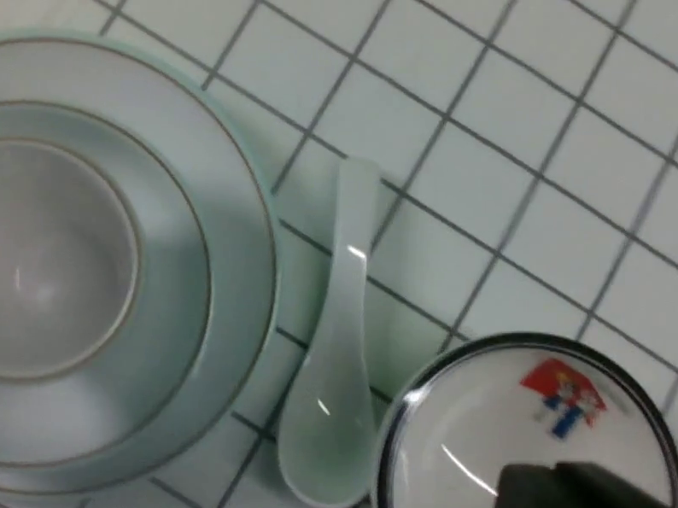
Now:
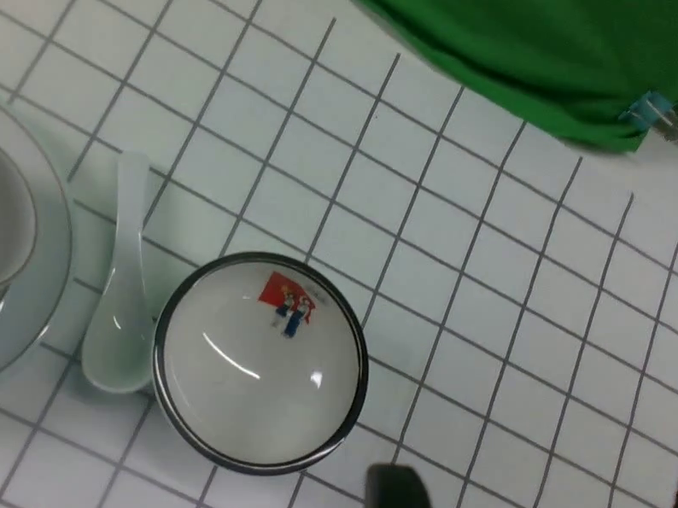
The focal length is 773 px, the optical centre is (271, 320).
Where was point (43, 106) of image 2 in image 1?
[253, 91]
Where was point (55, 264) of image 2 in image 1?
[253, 314]
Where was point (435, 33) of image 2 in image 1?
out of view
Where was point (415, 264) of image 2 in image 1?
out of view
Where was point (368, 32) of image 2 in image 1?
out of view
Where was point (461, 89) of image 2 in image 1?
out of view
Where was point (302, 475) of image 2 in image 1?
out of view
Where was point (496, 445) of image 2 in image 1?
out of view
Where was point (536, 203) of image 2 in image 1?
out of view
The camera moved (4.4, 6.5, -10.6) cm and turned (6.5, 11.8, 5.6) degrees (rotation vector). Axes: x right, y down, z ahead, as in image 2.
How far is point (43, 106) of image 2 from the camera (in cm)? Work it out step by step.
In image 1: (253, 91)
Lens distortion: small
Corrected for the turn = (253, 91) rotated by (-6.5, -11.8, -5.6) degrees = (75, 189)
Parallax in y = 189 - 106 = 83 px
Pixels from centre = 189 - 320 = -131 px
Depth = (focal length × move down - pixels from centre × move ahead) / parallax = (773 × 6.5 - (-131) × (-10.6)) / 83 = (5024.5 - 1388.6) / 83 = 3635.9 / 83 = 43.8 cm
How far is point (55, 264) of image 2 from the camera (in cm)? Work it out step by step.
In image 1: (253, 314)
Lens distortion: small
Corrected for the turn = (253, 314) rotated by (-6.5, -11.8, -5.6) degrees = (94, 413)
Parallax in y = 413 - 264 = 149 px
Pixels from centre = 413 - 320 = 93 px
Depth = (focal length × move down - pixels from centre × move ahead) / parallax = (773 × 6.5 - 93 × (-10.6)) / 149 = (5024.5 - (-985.8)) / 149 = 6010.3 / 149 = 40.3 cm
